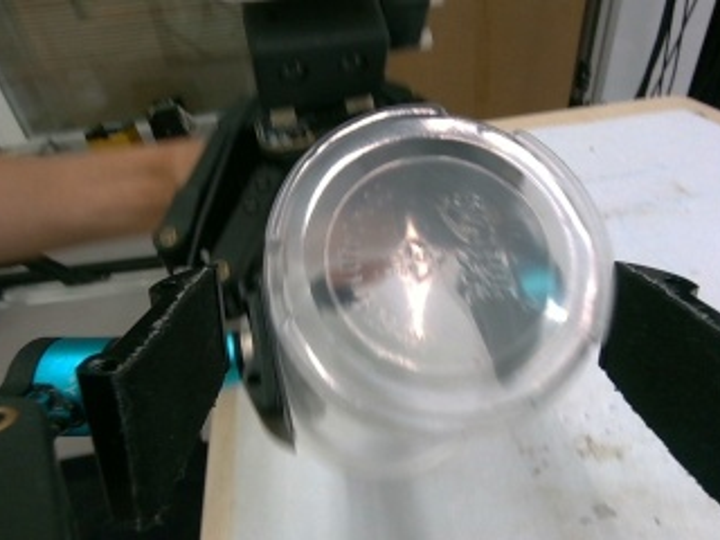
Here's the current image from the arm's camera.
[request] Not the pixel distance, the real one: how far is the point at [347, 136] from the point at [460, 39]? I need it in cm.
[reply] Around 178 centimeters.
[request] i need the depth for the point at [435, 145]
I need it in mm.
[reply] Around 117 millimeters.
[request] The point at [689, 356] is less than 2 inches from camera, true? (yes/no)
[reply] No.
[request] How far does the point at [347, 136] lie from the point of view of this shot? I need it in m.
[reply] Around 0.11 meters.
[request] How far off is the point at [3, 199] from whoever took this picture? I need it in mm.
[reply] Around 285 millimeters.
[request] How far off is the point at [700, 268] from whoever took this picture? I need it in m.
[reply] Around 0.33 meters.
